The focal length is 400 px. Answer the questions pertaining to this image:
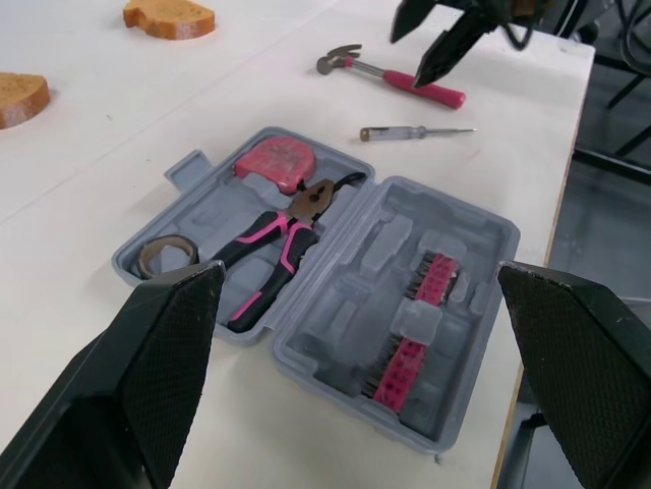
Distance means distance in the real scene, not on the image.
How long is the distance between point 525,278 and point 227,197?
279 millimetres

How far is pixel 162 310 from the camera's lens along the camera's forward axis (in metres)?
0.07

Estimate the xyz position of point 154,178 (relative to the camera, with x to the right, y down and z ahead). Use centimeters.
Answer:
(-16.0, -5.8, 35.4)

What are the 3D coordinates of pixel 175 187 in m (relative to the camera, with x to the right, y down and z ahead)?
(-0.138, -0.049, 0.348)

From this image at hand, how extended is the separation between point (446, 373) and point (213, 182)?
0.772ft

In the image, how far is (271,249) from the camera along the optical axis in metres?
0.30

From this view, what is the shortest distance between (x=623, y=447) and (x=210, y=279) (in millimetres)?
81

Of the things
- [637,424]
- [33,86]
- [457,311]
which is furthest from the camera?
[33,86]

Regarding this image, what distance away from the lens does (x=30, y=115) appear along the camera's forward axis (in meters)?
0.40

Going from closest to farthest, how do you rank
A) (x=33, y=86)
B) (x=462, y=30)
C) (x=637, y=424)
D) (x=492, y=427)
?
(x=637, y=424) → (x=492, y=427) → (x=462, y=30) → (x=33, y=86)

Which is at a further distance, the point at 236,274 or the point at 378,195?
the point at 378,195

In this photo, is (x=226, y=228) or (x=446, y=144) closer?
(x=226, y=228)

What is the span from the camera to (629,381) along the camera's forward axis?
6.1cm

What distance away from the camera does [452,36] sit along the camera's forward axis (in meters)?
0.32

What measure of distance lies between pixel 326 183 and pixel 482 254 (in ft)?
0.47

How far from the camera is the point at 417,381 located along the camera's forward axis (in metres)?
0.25

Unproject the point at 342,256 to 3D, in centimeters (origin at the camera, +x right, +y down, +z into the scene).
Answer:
(0.8, 0.9, 29.7)

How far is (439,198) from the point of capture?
13.47 inches

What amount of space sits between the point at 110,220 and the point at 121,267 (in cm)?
6.5

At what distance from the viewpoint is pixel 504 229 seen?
1.079ft

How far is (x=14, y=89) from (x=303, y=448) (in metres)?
0.45

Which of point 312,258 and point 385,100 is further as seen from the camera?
point 385,100

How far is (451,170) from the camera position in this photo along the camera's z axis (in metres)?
0.40
